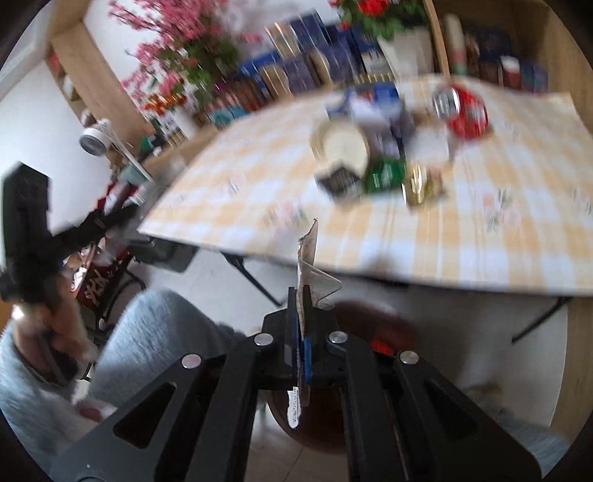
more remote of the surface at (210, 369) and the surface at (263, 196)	The surface at (263, 196).
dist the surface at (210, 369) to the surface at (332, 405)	47.9 cm.
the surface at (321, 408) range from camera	39.1 cm.
